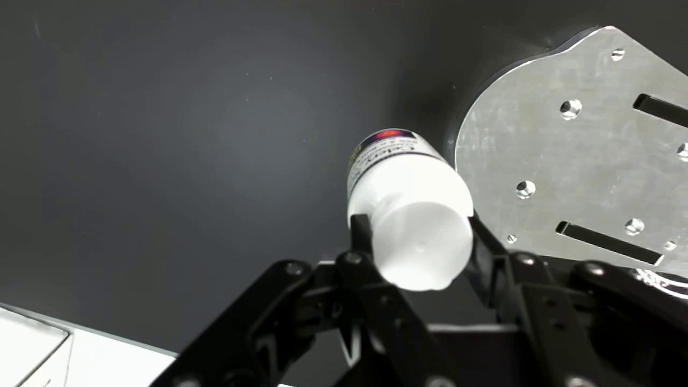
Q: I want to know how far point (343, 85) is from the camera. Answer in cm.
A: The camera is 32.7 cm from point (343, 85).
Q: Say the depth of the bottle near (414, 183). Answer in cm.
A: 15.5 cm, roughly.
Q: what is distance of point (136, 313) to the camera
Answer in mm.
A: 434 mm, roughly.
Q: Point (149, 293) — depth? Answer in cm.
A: Approximately 42.3 cm.
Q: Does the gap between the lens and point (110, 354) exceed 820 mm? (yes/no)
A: No.
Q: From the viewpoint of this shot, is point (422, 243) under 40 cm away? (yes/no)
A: Yes.
